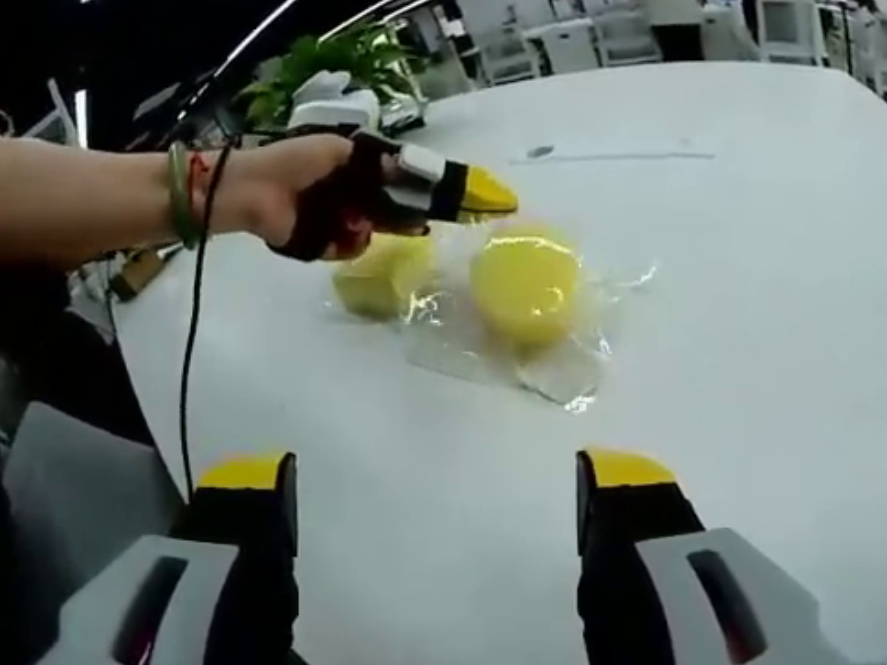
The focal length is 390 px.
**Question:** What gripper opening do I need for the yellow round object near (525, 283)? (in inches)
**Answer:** ~3.0 inches

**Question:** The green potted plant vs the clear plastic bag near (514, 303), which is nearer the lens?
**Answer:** the clear plastic bag

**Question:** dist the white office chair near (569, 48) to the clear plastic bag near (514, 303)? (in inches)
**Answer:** ~120.8 inches

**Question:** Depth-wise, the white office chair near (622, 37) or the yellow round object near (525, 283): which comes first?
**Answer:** the yellow round object

